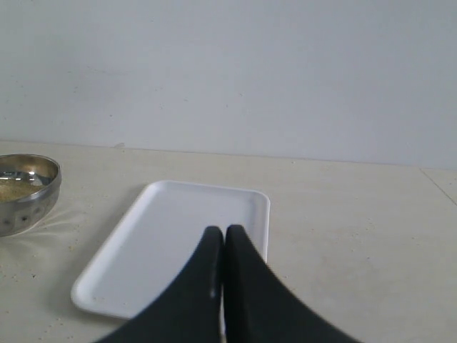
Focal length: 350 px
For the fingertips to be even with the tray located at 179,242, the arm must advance 285 millimetres.
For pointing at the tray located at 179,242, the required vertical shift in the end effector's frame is down.
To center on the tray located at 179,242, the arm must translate left.
